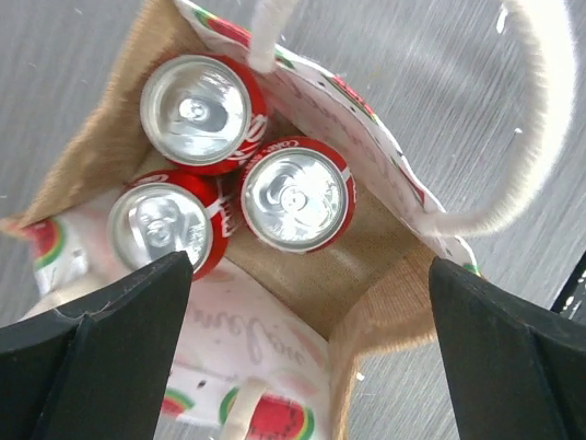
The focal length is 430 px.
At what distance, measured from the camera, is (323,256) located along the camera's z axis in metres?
0.342

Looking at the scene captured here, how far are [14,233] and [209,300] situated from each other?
4.81 inches

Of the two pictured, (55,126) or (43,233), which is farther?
(55,126)

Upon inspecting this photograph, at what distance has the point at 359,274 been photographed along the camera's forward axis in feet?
1.122

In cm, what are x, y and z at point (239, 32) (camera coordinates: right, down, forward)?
(-2.2, -8.0, 18.2)

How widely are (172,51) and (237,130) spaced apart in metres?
0.050

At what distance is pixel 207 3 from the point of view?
31.5 centimetres

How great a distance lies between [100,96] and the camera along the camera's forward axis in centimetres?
32.9

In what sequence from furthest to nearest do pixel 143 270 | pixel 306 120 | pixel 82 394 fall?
pixel 306 120
pixel 143 270
pixel 82 394

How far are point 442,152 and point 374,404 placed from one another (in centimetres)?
21.7

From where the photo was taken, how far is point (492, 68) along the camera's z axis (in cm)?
31.3

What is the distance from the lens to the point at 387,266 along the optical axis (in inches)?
13.37

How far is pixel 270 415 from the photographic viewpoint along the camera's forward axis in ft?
0.703

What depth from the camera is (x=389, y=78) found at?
0.317 metres

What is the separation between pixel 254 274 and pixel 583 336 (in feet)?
0.927

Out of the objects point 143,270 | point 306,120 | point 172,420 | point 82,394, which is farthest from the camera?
point 172,420

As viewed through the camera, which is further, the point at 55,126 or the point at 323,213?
the point at 55,126

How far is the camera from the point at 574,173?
323mm

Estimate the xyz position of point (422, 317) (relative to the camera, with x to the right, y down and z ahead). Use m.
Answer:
(0.064, 0.048, 0.208)

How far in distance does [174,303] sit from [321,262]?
215mm

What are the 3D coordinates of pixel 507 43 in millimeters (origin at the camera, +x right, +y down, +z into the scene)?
(161, -133, 309)

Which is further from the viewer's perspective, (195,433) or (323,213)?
(195,433)

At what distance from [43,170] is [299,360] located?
0.808 feet
